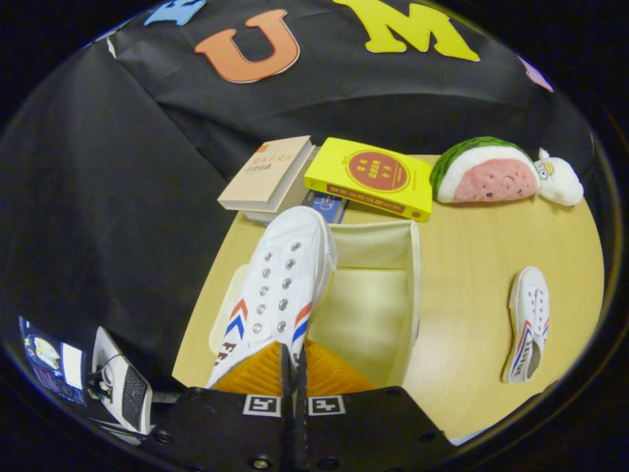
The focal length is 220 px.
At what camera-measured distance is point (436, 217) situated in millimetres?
406

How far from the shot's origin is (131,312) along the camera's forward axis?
54.6 cm

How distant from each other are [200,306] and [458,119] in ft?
2.915

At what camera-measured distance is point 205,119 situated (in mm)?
591

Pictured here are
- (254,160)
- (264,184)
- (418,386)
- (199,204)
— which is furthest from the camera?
(199,204)

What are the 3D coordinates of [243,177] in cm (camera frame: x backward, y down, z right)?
(-49.2, -16.3, -16.9)

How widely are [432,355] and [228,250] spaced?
0.532 meters

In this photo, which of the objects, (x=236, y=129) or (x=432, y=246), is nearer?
(x=432, y=246)

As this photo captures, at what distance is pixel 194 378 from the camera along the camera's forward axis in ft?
1.026

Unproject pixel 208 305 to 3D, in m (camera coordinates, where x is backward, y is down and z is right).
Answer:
(-0.446, 0.188, -0.250)

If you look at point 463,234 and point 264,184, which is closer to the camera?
point 463,234

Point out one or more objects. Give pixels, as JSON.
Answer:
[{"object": "white shoe", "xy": [283, 279]}, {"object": "wide black housing", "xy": [212, 435]}]

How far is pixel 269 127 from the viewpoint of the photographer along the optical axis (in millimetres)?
608

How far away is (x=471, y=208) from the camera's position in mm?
385

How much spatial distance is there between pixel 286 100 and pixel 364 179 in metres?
0.381

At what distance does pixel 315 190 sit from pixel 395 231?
0.246m

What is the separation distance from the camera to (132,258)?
1.853 ft

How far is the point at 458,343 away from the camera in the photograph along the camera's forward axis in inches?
9.50
